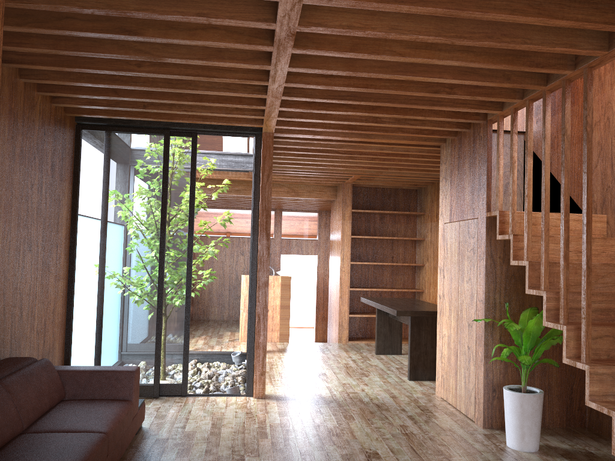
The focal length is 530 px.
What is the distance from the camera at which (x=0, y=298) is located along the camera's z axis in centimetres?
320

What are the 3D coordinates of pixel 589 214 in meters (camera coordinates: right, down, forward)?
(1.46, -0.10, 2.85)

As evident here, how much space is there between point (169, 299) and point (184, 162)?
1183 millimetres

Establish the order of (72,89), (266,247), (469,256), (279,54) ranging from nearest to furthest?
(279,54)
(72,89)
(469,256)
(266,247)

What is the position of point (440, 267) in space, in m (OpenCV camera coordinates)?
(1.14, 0.31, 4.87)

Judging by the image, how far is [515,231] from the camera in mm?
3658

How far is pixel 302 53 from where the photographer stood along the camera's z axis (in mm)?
2806

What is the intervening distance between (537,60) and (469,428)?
8.44ft

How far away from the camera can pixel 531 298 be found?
13.1 feet

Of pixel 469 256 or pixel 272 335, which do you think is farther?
pixel 272 335

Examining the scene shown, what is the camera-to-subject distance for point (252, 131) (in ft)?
15.2

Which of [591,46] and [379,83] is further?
[379,83]

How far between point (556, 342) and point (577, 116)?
1937 millimetres

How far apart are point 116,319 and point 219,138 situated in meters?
2.97

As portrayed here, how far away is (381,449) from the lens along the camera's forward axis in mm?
3414

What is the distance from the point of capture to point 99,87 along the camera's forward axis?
12.1 feet

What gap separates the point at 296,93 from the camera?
3590mm

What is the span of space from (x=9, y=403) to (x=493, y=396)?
313 centimetres

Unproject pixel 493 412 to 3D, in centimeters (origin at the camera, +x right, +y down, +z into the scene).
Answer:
(131, 132, 393)

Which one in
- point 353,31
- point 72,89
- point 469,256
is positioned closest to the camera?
point 353,31

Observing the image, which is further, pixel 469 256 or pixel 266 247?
pixel 266 247

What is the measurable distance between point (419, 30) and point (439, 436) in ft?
8.78

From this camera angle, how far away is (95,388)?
3319 millimetres
